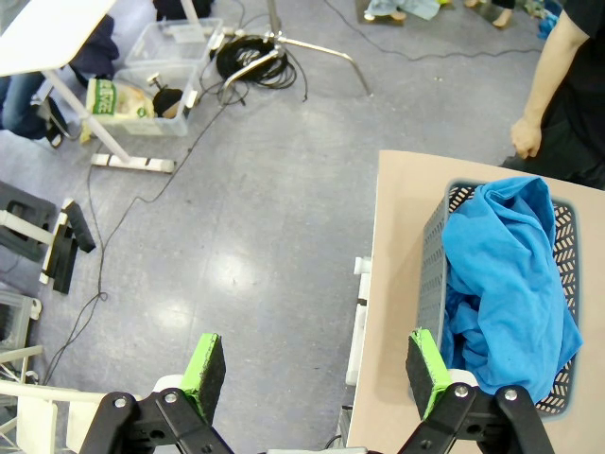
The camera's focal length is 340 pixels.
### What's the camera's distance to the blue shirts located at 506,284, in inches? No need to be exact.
12 in

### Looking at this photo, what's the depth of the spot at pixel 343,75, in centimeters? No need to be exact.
165 cm

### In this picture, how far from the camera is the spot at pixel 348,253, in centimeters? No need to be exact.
138 cm

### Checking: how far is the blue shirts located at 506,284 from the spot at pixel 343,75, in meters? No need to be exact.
1.58 m

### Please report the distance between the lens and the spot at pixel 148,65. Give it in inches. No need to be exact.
61 in

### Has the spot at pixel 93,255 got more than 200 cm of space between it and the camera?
no

